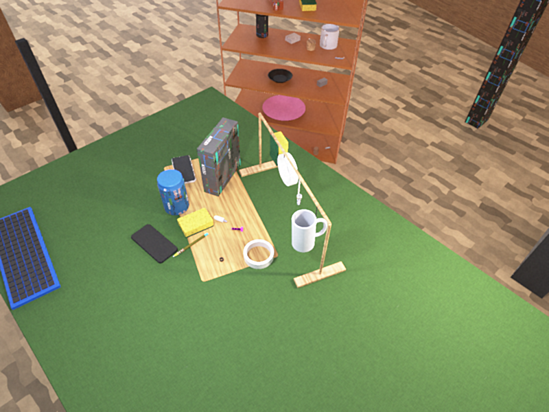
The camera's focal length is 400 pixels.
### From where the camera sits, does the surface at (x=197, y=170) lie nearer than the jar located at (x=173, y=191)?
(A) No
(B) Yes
A

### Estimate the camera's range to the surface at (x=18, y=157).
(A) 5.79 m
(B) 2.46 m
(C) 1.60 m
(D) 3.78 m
B

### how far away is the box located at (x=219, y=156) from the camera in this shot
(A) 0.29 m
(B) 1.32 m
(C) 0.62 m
B

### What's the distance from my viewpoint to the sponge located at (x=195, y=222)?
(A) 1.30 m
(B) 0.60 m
A

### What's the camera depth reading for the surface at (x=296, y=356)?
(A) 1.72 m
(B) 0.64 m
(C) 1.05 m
C

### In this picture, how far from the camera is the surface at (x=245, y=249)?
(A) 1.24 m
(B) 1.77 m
A

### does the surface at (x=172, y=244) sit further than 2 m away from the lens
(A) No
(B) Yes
A

